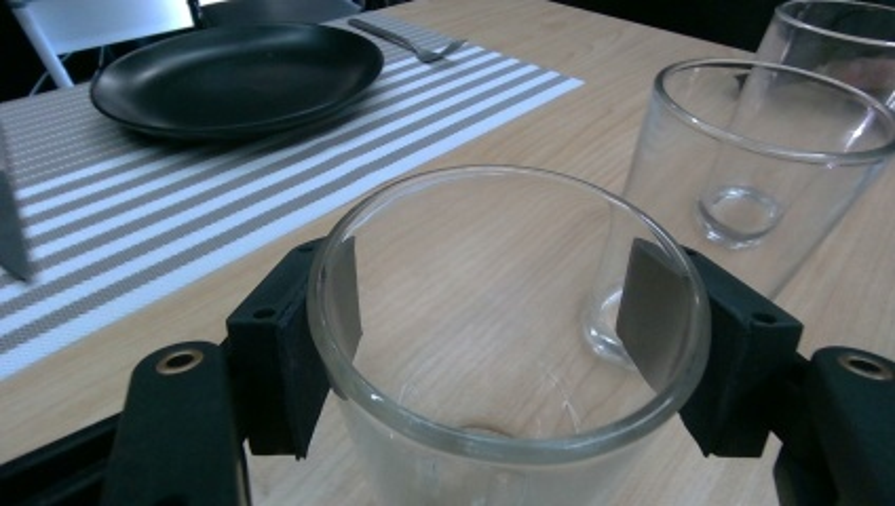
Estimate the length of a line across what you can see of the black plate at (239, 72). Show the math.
Real size: about 20.4 cm
Opposite edges: (89, 90), (378, 73)
Apparent size = sqrt((378 - 89)^2 + (90 - 73)^2) = 289 px
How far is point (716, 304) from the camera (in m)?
0.076
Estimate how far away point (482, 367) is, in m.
0.147
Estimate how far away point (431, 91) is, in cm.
38.5
